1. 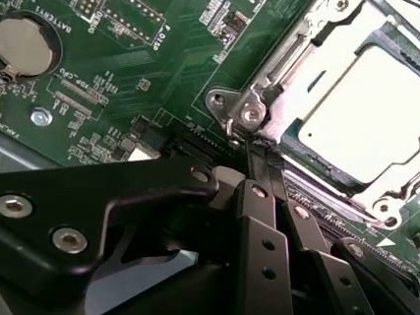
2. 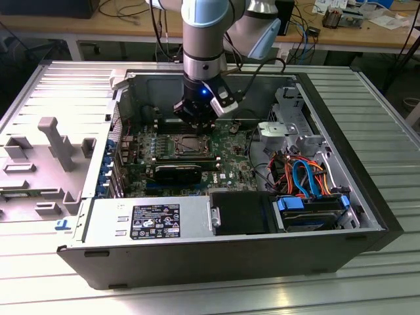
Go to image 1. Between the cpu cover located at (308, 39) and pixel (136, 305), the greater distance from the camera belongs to the cpu cover located at (308, 39).
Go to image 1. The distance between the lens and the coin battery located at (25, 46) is 13.9 cm.
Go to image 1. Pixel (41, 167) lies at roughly 16.5 cm from the camera.
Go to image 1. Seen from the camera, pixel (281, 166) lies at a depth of 15.0 cm.
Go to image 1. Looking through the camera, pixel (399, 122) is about 13.9 cm away.
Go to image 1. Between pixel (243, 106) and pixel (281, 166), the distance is 2.8 cm.
